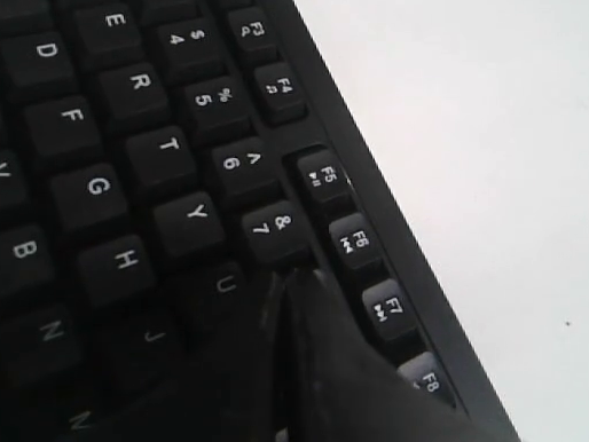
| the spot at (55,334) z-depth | 119 mm |
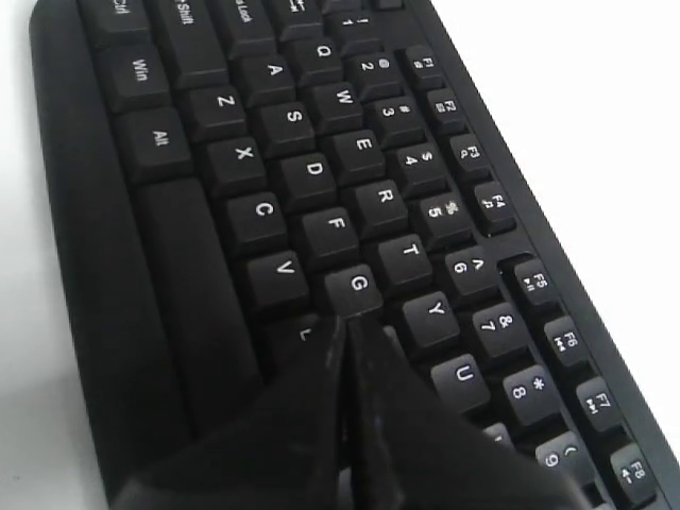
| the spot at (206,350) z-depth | 130 mm |
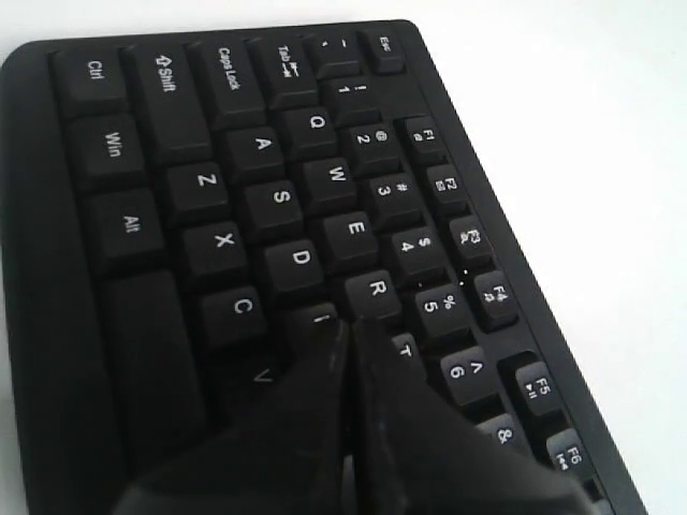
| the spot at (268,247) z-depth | 144 mm |
